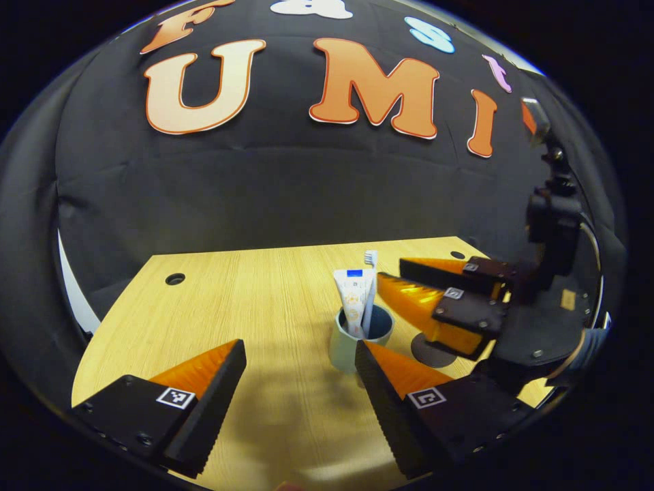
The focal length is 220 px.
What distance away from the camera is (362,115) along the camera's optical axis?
49.1 cm

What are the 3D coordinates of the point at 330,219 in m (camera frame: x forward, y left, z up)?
(0.642, -0.012, 0.087)

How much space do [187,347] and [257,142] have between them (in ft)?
1.774

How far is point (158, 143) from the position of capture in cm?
37.6

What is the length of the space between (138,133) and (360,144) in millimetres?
627

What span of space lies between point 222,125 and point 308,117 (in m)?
0.220

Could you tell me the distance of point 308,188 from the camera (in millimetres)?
575

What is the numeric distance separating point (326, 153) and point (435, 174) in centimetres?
39.4

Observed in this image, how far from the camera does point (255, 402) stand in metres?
0.212

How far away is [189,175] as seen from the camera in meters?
0.461

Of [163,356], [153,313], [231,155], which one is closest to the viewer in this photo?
[163,356]

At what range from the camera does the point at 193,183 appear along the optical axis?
47.6 cm

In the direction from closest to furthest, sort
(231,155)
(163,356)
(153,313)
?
1. (163,356)
2. (153,313)
3. (231,155)

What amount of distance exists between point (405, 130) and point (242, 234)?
2.004ft

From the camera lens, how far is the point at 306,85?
1.327ft

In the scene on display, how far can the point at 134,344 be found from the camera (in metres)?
0.240

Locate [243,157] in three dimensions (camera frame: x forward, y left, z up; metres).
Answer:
(0.483, 0.208, 0.258)

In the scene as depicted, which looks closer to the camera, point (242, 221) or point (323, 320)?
point (323, 320)

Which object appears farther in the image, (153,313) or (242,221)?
(242,221)

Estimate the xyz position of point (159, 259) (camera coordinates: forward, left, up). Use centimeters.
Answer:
(51.9, 51.5, -4.9)

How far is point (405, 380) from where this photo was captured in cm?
9.1

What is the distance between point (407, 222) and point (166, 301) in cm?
76.5
